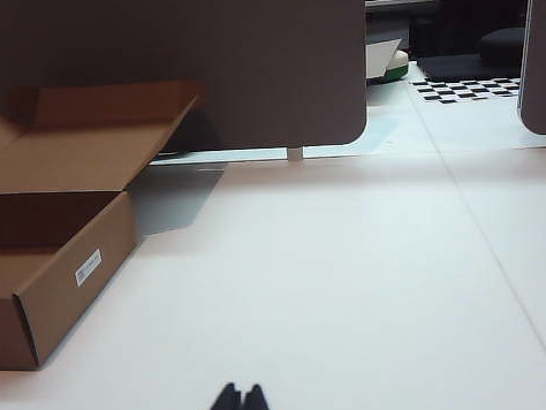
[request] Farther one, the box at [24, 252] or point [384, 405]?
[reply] box at [24, 252]
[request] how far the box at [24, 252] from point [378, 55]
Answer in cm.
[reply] 81.5
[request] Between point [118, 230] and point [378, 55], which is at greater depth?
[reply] point [378, 55]
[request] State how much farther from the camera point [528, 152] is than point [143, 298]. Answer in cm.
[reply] 23.7
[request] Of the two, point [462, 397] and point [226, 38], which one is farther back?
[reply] point [226, 38]
